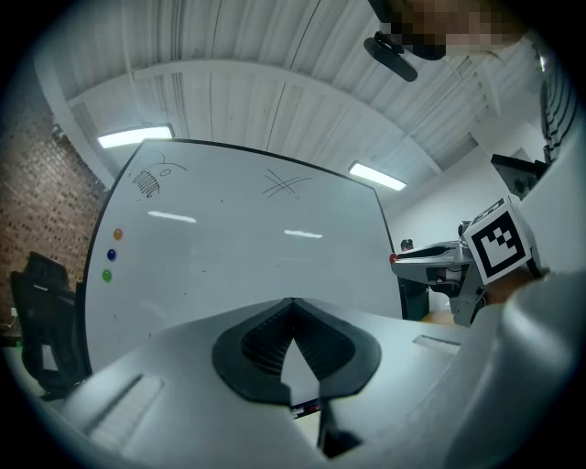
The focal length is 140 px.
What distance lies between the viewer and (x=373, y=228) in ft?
1.986

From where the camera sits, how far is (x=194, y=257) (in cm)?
30.3

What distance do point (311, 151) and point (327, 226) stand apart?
1.738 m

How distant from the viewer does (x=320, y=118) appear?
4.407 ft

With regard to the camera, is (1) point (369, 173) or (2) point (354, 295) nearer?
(2) point (354, 295)

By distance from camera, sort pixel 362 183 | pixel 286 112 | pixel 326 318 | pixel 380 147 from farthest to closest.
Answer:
pixel 380 147
pixel 286 112
pixel 362 183
pixel 326 318

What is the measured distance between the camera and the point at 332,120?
1.360 m

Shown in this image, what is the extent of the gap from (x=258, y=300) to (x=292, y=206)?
0.314 metres

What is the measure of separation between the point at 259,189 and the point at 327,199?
27.4 centimetres

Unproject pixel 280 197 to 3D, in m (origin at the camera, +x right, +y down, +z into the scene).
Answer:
(-0.042, -0.123, 0.464)

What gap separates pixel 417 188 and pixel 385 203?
93.3 centimetres

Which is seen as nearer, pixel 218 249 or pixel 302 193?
pixel 218 249

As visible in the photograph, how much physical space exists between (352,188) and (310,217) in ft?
1.137

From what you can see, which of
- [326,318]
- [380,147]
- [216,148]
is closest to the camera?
[326,318]

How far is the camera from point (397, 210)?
3012 millimetres

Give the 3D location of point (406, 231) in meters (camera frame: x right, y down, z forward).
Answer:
(2.720, -0.046, 2.749)

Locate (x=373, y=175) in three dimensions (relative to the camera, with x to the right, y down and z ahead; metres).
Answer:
(1.127, -0.814, 1.701)

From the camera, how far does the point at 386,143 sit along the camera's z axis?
1593 millimetres

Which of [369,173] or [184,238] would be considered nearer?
[184,238]

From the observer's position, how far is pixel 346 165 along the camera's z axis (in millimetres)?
2053

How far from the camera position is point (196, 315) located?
0.853ft

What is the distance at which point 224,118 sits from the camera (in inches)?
47.31

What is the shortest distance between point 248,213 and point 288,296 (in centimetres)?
26.5
